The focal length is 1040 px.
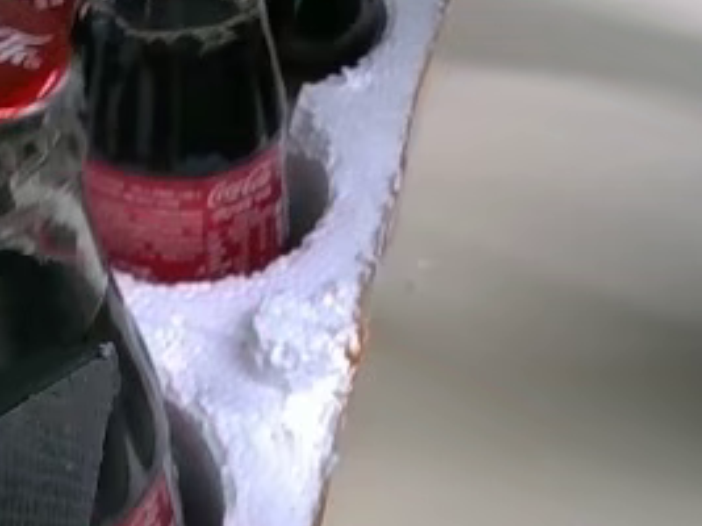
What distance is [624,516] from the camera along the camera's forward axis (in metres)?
0.282

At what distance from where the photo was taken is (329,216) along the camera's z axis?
0.751 ft

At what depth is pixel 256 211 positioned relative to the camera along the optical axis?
22.0 centimetres

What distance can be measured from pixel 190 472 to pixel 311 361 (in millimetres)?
29

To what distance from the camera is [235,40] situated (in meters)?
0.202

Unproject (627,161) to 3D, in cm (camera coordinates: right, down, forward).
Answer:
(10.7, -3.9, 40.3)

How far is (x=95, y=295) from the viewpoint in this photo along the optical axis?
0.452 feet

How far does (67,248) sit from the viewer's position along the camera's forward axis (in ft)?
0.424

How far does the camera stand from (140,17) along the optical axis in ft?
0.640

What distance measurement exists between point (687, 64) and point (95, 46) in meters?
0.332

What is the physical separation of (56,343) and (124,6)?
0.278ft

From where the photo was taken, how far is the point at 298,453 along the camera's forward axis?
0.592 ft

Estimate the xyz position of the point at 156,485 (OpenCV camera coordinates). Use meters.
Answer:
(-0.030, 0.034, 0.159)

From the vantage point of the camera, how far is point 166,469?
164 millimetres

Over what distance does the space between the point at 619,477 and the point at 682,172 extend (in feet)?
0.515

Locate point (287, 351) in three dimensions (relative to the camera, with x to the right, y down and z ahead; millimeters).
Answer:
(-11, 16, 190)

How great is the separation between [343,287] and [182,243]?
0.111 ft
